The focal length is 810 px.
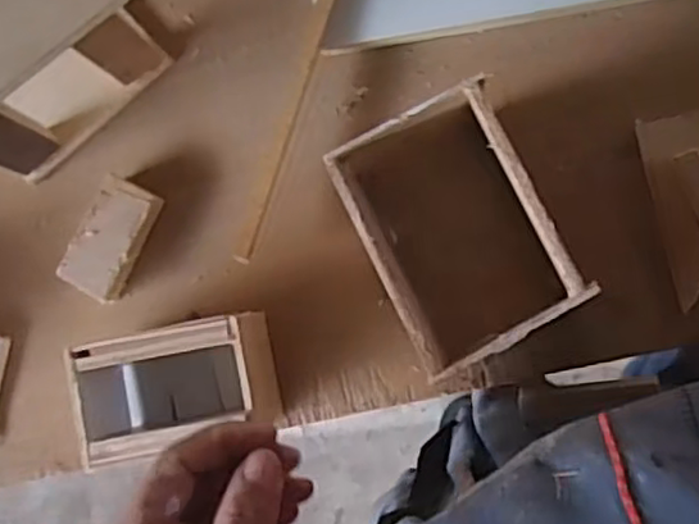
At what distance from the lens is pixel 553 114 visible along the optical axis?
428 millimetres

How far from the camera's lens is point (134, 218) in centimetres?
44.0

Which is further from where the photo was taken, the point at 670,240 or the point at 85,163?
the point at 85,163

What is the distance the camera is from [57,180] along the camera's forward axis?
46.2 centimetres

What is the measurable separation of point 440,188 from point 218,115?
13.2 centimetres

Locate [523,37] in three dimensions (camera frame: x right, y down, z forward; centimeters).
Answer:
(9.6, -12.3, 42.9)

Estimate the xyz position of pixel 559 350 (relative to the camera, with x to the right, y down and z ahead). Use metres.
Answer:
(0.111, 0.046, 0.426)

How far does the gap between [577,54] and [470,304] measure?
14.8 centimetres

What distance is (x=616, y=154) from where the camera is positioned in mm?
420

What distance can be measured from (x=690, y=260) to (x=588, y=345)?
69 millimetres

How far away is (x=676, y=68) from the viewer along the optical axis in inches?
16.31

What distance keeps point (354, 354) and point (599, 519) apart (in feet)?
0.60

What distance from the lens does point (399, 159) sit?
0.43 meters

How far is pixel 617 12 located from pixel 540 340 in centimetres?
18.2

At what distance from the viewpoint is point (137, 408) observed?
0.45 meters

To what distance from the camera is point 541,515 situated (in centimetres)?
28.4

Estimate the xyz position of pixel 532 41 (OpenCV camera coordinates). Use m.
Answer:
(0.101, -0.121, 0.428)

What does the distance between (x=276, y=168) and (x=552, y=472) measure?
0.689ft

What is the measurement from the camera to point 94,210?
442 mm
